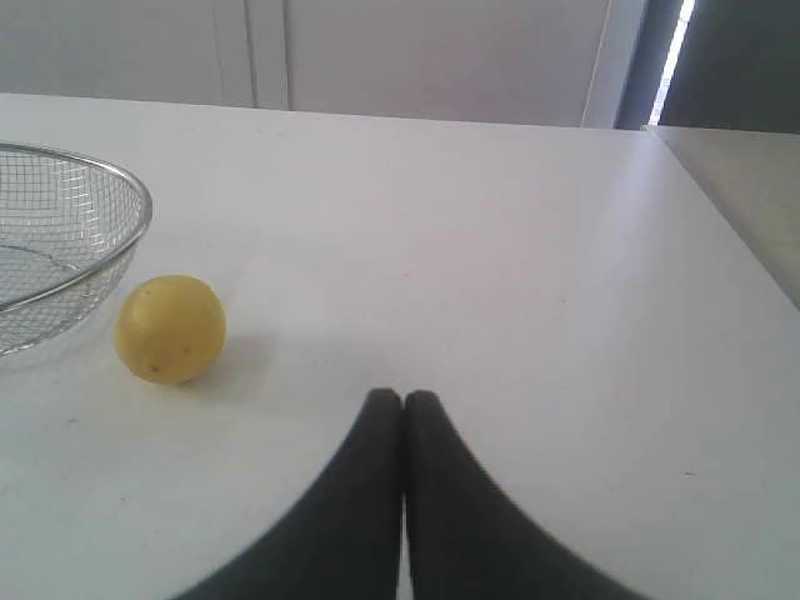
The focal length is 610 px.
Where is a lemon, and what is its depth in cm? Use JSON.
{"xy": [170, 328], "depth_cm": 32.0}
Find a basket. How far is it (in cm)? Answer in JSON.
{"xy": [126, 244], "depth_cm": 38.0}
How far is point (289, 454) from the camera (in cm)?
32.2
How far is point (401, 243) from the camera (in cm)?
50.3
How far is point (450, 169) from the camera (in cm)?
62.6
